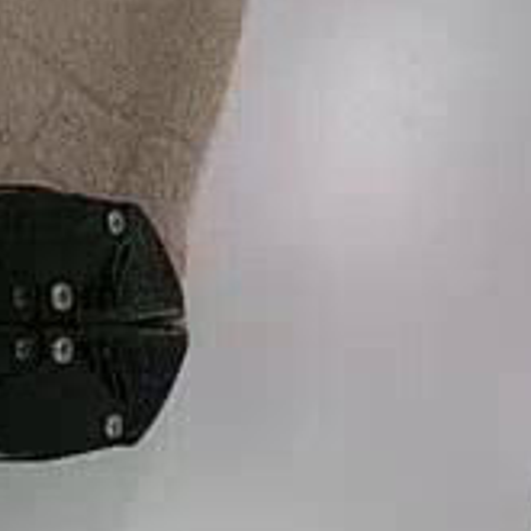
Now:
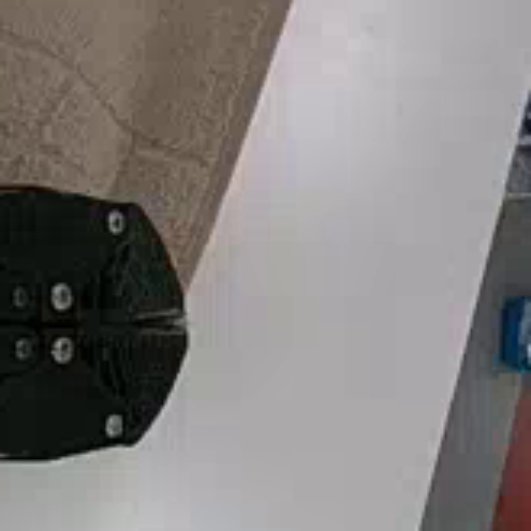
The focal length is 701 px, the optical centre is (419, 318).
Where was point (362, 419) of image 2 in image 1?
[459, 499]
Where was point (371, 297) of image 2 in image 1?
[463, 366]
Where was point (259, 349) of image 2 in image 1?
[353, 432]
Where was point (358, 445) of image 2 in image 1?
[457, 528]
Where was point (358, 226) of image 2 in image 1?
[447, 292]
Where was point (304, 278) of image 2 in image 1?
[395, 352]
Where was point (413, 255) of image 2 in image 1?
[502, 318]
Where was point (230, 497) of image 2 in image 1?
out of view
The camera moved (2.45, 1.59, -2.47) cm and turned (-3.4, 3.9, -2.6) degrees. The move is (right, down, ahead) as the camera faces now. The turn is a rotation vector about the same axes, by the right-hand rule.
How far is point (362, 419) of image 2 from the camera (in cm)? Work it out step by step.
In image 1: (459, 499)
Lens distortion: small
With the camera's turn undone = (459, 499) rotated by (3.4, -3.9, 2.6) degrees = (404, 456)
Shift in x = 404 - 362 = 42 px
Pixels from centre = 404 - 419 = -15 px
Depth = (focal length * move right - pixels from centre * move ahead) / shift = (701 * 2.45 - (-15) * (-2.47)) / 42 = (1717.45 - 37.05) / 42 = 1680.4 / 42 = 40.0 cm
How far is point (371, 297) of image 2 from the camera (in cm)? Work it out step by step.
In image 1: (463, 366)
Lens distortion: small
With the camera's turn undone = (463, 366) rotated by (3.4, -3.9, 2.6) degrees = (414, 325)
Shift in x = 414 - 371 = 43 px
Pixels from centre = 414 - 419 = -5 px
Depth = (focal length * move right - pixels from centre * move ahead) / shift = (701 * 2.45 - (-5) * (-2.47)) / 43 = (1717.45 - 12.35) / 43 = 1705.1 / 43 = 39.7 cm
